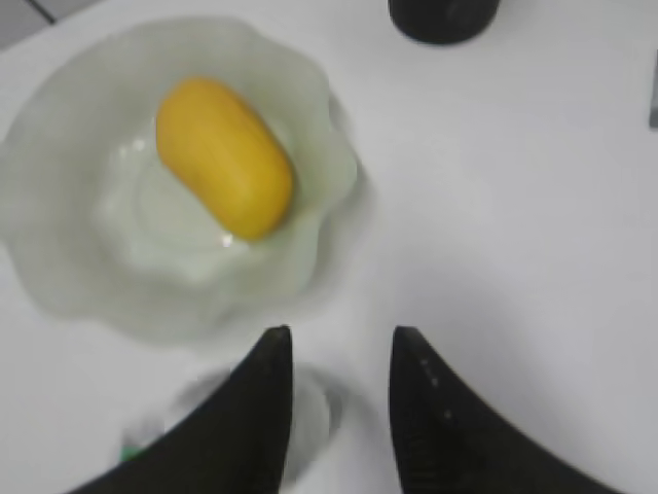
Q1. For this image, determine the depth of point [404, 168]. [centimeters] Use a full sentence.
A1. The camera is separated from point [404, 168] by 33.0cm.

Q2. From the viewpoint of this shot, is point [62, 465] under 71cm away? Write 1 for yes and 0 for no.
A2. 1

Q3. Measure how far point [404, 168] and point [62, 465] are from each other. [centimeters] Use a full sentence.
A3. The 3D distance between point [404, 168] and point [62, 465] comes to 27.6cm.

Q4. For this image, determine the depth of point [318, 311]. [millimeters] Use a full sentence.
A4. Looking through the camera, point [318, 311] is about 310mm away.

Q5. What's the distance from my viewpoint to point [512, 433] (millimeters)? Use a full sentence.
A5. The estimated depth of point [512, 433] from the camera is 76mm.

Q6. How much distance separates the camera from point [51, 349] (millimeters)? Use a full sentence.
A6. From the viewpoint of this photo, point [51, 349] is 322mm away.

